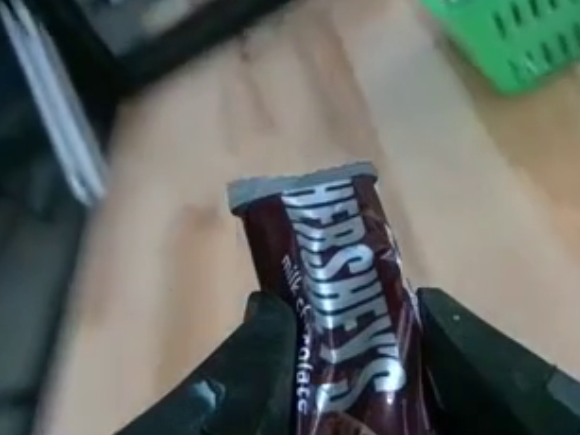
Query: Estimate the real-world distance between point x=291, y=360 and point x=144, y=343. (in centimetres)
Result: 21 centimetres.
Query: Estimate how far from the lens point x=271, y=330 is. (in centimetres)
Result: 9 centimetres.
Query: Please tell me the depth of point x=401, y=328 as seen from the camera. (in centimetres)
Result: 10 centimetres.
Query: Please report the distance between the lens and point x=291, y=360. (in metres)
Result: 0.08 metres.
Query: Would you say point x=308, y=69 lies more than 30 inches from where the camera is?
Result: No.
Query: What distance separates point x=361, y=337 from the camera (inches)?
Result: 4 inches.
